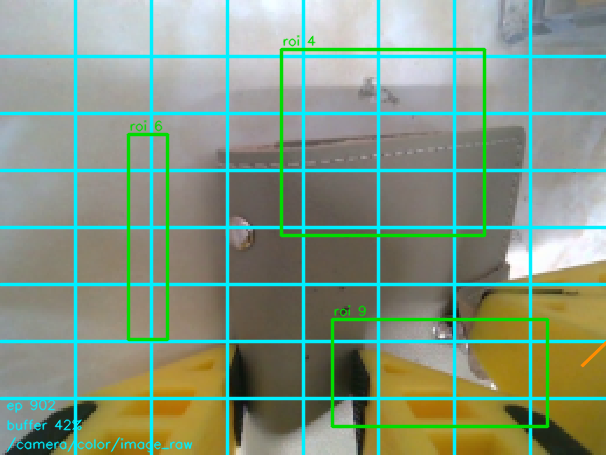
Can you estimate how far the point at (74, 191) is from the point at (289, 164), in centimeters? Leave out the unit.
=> 4.0
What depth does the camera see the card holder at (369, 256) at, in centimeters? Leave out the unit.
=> 8.2
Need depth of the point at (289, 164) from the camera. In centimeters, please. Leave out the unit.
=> 6.7
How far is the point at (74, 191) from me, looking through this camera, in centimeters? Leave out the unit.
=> 6.8
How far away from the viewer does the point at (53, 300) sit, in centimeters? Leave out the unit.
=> 7.2
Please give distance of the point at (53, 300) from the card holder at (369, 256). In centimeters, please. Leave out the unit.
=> 6.5
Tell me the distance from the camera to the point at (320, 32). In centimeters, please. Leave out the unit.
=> 8.1
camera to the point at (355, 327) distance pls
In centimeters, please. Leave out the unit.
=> 8.7
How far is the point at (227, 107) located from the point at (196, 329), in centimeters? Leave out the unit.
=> 5.1
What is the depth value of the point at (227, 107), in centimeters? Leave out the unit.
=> 7.7
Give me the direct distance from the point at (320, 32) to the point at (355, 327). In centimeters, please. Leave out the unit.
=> 6.7
